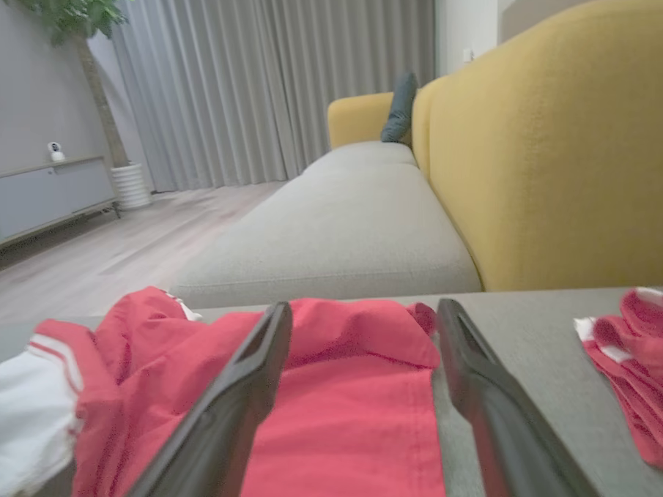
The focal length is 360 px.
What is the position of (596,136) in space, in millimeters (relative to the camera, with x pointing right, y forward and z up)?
(315, 413, 134)

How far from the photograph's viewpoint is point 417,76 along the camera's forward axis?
338.0 centimetres

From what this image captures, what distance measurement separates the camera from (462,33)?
217.2cm

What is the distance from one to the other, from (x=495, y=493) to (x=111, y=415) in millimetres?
233

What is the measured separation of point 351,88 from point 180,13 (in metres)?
1.674

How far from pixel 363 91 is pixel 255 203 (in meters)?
1.540

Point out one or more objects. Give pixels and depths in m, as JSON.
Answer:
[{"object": "red cloth", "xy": [344, 416], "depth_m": 0.224}]

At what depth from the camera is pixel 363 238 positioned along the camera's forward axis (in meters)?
0.662

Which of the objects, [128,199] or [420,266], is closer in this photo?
[420,266]

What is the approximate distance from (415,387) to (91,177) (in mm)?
3248

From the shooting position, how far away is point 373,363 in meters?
0.273

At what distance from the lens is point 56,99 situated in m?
3.028

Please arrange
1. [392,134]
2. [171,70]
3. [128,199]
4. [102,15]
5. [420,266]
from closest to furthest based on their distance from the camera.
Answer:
[420,266] → [392,134] → [102,15] → [128,199] → [171,70]

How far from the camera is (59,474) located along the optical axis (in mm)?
226

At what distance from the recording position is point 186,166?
4007mm

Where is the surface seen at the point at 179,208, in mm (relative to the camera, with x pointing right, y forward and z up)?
(-1252, 3142, 320)

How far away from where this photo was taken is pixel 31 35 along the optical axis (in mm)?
2840

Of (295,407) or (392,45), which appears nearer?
(295,407)
